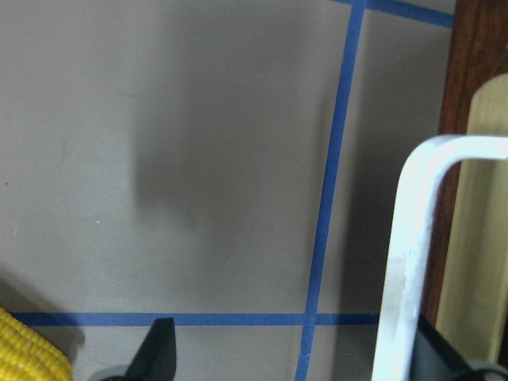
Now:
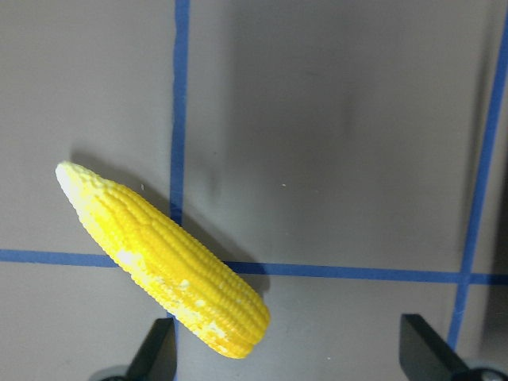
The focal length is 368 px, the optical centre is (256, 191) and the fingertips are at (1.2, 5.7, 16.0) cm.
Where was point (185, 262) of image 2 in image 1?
out of view
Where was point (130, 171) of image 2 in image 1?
out of view
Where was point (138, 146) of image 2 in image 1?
out of view
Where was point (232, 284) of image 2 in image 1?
[15, 345]
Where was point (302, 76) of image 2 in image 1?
[121, 98]
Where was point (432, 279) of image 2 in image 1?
[275, 321]
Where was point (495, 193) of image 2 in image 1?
[338, 230]
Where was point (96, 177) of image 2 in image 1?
out of view
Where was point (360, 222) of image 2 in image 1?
[193, 263]
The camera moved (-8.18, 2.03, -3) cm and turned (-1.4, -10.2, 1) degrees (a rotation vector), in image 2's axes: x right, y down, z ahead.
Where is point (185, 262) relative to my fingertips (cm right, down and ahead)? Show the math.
Match in image 1: out of view, so can't triangulate
Depth by eye ≈ 25.4 cm
Right of the camera = (x − centre x) × depth ÷ focal length = (185 − 256) × 25.4 ÷ 368 = -4.9 cm
Down from the camera = (y − centre y) × depth ÷ focal length = (262 − 191) × 25.4 ÷ 368 = 4.9 cm
From the fingertips = (right, down, depth) − fingertips = (-4.9, 4.9, 25.4) − (1.2, 5.7, 16.0) = (-6.1, -0.8, 9.4) cm
Between the fingers? no
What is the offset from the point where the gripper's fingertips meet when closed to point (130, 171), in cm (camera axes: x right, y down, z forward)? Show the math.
Match in image 1: out of view, so can't triangulate
Depth by eye ≈ 28.1 cm
Right of the camera = (x − centre x) × depth ÷ focal length = (130 − 256) × 28.1 ÷ 368 = -9.6 cm
Down from the camera = (y − centre y) × depth ÷ focal length = (171 − 191) × 28.1 ÷ 368 = -1.5 cm
From the fingertips = (right, down, depth) − fingertips = (-9.6, -1.5, 28.1) − (1.2, 5.7, 16.0) = (-10.8, -7.2, 12.1) cm
Between the fingers? no
